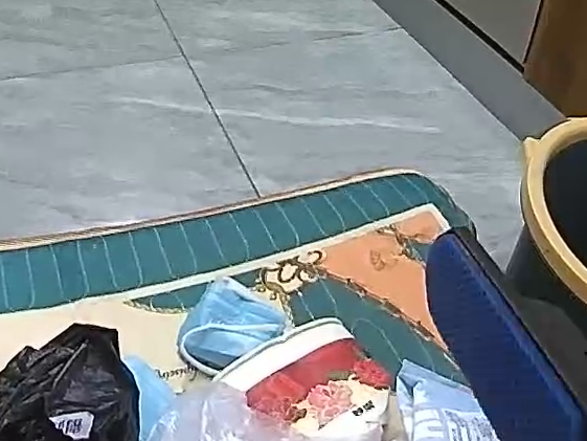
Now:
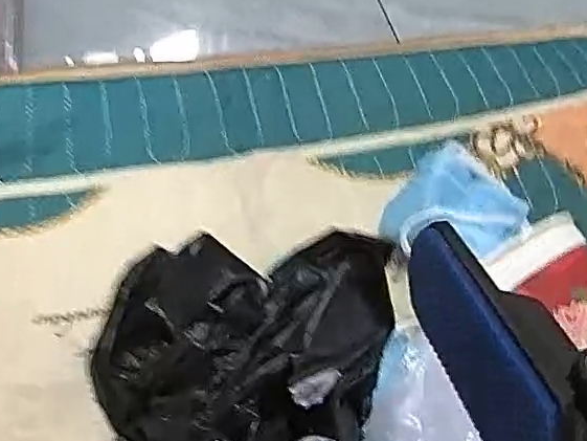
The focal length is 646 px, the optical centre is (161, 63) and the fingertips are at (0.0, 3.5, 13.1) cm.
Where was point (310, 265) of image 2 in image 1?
[63, 346]
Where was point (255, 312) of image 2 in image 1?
[25, 372]
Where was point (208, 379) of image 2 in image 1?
out of view
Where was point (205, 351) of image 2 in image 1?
out of view
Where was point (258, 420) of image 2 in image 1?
out of view
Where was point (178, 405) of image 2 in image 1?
out of view
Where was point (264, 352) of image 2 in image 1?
[27, 392]
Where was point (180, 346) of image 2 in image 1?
out of view
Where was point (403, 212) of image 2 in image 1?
[186, 330]
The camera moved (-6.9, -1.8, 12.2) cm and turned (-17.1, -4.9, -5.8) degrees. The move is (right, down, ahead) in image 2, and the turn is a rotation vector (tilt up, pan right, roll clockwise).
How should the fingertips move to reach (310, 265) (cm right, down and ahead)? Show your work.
In image 1: (63, 346)
Lens distortion: too large to triangulate
Depth by eye ≈ 16.8 cm
Right of the camera ≈ 4.1 cm
Down from the camera ≈ 5.5 cm
Offset = (right, down, depth) - fingertips = (4.1, 5.5, 16.8) - (0.0, 3.5, 13.1) = (4.1, 2.0, 3.7) cm
Would the fingertips close on that exact spot? no
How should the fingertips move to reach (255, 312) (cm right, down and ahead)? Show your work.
In image 1: (25, 372)
Lens distortion: too large to triangulate
Depth by eye ≈ 15.8 cm
Right of the camera ≈ 2.5 cm
Down from the camera ≈ 6.5 cm
Offset = (right, down, depth) - fingertips = (2.5, 6.5, 15.8) - (0.0, 3.5, 13.1) = (2.5, 3.0, 2.7) cm
Would the fingertips close on that exact spot? no
